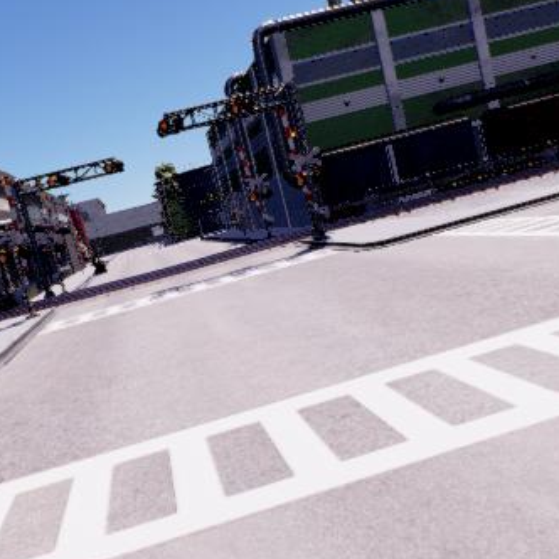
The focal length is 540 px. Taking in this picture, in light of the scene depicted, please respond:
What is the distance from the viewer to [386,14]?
4360cm

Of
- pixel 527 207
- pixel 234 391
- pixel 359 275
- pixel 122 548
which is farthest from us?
pixel 527 207

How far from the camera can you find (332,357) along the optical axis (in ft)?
33.8

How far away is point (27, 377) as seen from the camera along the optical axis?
47.5 feet

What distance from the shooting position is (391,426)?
23.1ft

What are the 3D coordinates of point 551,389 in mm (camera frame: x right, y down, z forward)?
(3283, 1366, 7195)

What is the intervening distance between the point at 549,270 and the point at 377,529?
1000 centimetres

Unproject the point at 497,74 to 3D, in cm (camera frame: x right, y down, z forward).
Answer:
(1712, -1644, 4640)

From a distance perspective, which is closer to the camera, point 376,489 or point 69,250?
point 376,489

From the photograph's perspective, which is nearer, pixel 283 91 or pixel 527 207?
pixel 527 207

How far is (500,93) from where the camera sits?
4483 cm

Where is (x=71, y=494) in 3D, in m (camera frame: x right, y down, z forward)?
(-2.80, 2.89, 6.89)

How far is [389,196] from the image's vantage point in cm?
3952

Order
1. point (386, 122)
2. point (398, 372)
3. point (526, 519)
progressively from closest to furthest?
point (526, 519), point (398, 372), point (386, 122)

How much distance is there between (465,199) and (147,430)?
31022mm

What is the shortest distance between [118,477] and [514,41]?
49.6m

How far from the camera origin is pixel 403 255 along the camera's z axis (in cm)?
2046

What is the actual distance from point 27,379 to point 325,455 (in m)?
10.8

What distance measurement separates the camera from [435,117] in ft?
149

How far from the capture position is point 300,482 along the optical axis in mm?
6116

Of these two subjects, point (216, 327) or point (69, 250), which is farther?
point (69, 250)

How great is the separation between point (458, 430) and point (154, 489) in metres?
3.73

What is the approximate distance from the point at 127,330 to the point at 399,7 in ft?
122
